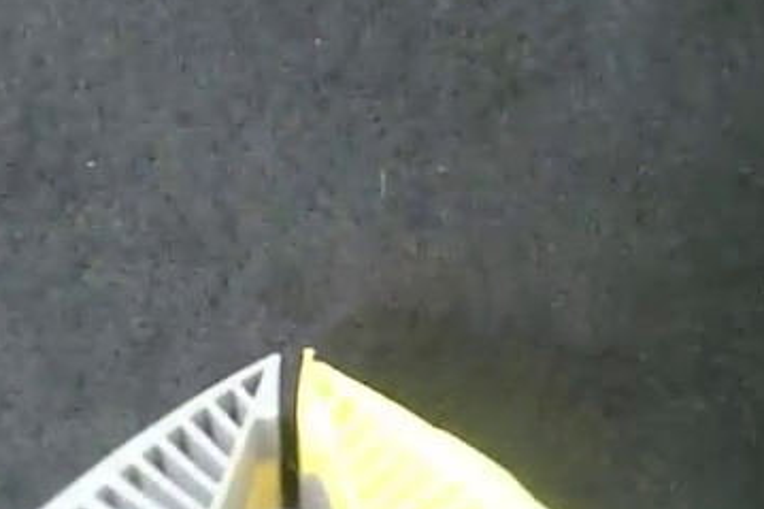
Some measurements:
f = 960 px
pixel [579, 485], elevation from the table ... 0.0 cm
